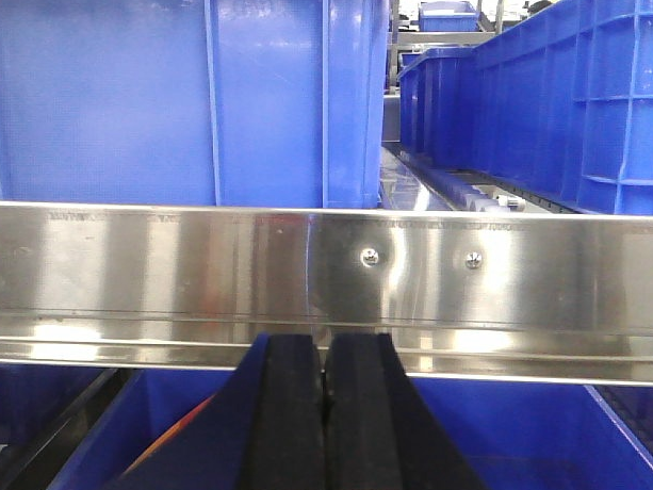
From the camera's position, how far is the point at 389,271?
0.960 ft

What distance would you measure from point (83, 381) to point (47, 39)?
2.349ft

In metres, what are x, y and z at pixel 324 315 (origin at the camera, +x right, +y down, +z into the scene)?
(-0.001, 0.040, 0.302)

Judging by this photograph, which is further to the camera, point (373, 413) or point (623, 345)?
point (623, 345)

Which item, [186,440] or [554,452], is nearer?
[186,440]

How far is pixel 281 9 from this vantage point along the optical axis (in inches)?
11.06

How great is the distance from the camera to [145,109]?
0.299m

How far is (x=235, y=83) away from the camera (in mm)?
293

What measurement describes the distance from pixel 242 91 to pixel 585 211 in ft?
0.845

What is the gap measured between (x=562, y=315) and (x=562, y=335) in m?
0.012

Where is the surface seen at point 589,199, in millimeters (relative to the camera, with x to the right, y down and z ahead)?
(187, -33, 382)

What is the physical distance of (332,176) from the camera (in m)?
0.308

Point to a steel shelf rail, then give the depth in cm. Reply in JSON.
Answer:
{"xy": [199, 275], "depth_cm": 30.0}

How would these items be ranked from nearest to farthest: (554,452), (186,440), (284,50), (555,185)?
(186,440) → (284,50) → (555,185) → (554,452)

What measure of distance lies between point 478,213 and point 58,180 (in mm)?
245

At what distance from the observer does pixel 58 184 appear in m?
0.313

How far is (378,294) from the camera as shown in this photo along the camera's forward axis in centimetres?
29.7

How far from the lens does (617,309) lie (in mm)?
295
